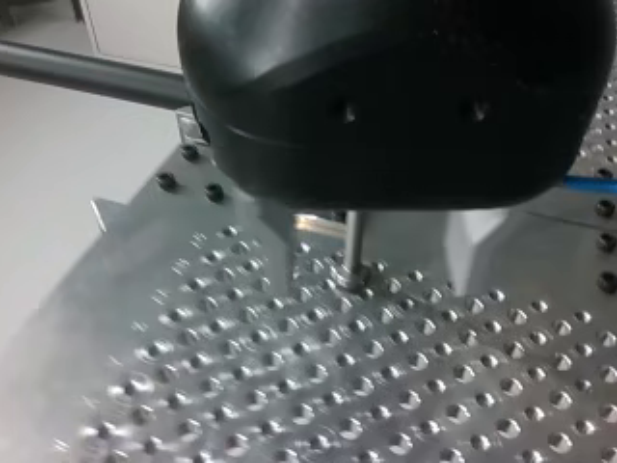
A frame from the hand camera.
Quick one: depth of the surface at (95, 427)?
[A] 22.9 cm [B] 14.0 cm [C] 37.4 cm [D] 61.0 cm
A
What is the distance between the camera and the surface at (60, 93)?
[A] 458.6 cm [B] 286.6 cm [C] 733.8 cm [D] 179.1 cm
D
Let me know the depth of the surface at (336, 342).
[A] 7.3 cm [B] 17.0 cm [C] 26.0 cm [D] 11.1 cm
C
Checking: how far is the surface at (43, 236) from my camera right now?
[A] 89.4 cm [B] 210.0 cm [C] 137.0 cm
C
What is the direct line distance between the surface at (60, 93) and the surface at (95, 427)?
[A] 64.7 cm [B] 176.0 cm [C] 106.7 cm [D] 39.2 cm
B
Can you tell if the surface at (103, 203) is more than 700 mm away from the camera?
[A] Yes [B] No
B
